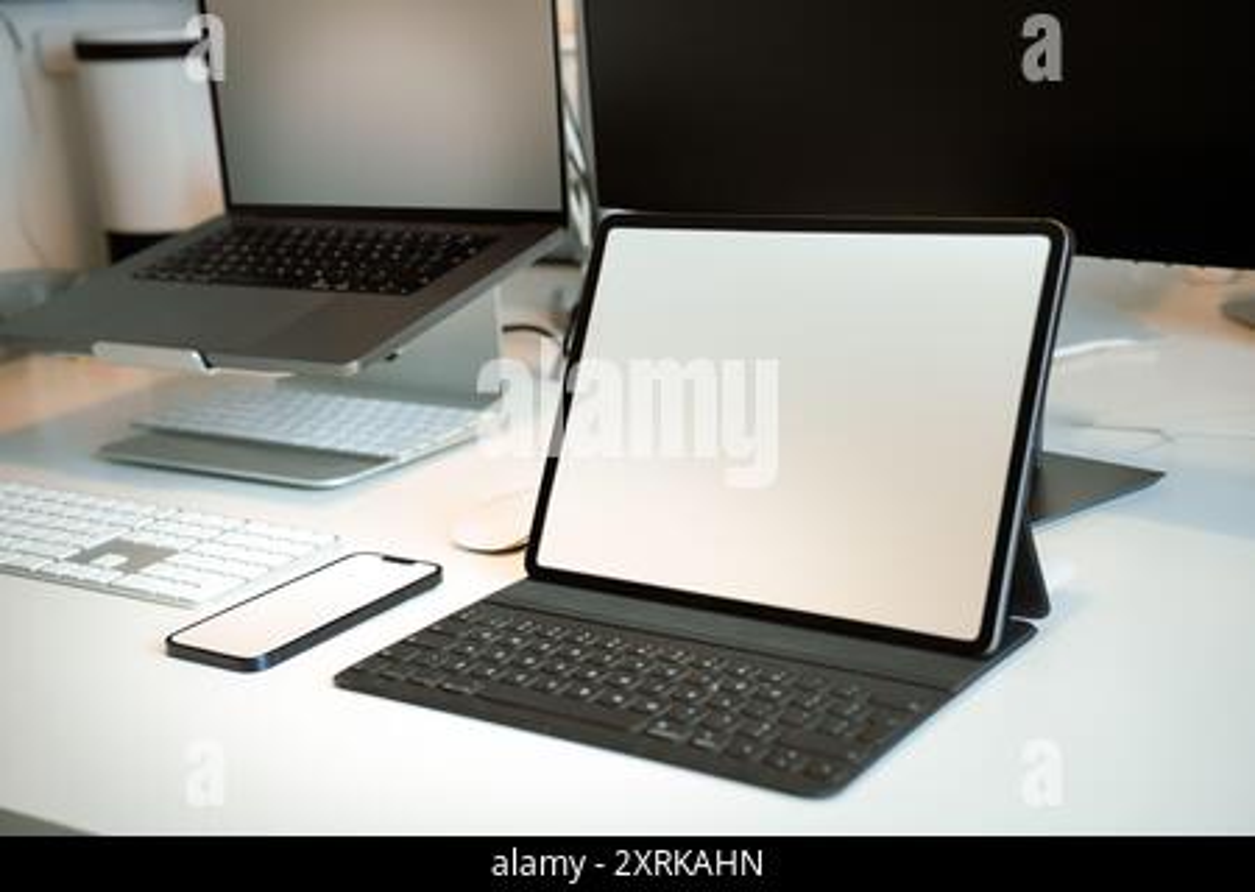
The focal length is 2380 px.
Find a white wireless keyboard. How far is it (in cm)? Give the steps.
Location: (319, 422)
Edge pixels: (140, 419), (475, 430)
Apparent size = sqrt((475 - 140)^2 + (430 - 419)^2) = 335 px
Actual size ≈ 20.7 cm
Distance = focal length * actual size / apparent size = 2380 * 20.7 / 335 = 147.1 cm
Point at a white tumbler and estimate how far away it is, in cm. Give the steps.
Location: (146, 135)
Edge pixels: (129, 32), (163, 238)
Apparent size = sqrt((163 - 129)^2 + (238 - 32)^2) = 209 px
Actual size ≈ 15.7 cm
Distance = focal length * actual size / apparent size = 2380 * 15.7 / 209 = 178.8 cm
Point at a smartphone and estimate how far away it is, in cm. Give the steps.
Location: (302, 611)
Edge pixels: (174, 656), (439, 567)
Apparent size = sqrt((439 - 174)^2 + (656 - 567)^2) = 280 px
Actual size ≈ 13.8 cm
Distance = focal length * actual size / apparent size = 2380 * 13.8 / 280 = 117.3 cm
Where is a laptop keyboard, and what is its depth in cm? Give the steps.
Location: (651, 698)
Edge pixels: (338, 675), (907, 731)
Apparent size = sqrt((907 - 338)^2 + (731 - 675)^2) = 572 px
Actual size ≈ 26.0 cm
Distance = focal length * actual size / apparent size = 2380 * 26.0 / 572 = 108.2 cm
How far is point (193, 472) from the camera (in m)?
1.421
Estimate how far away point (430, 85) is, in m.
1.535
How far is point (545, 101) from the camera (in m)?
1.492
